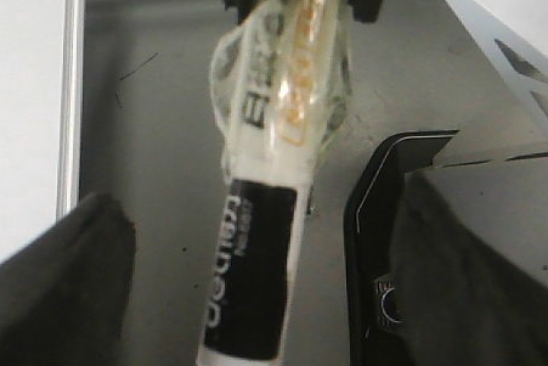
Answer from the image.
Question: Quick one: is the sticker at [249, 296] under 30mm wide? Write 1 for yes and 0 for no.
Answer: 1

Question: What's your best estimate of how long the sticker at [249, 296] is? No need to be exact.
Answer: 28mm

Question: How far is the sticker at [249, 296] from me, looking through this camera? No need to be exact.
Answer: 100mm

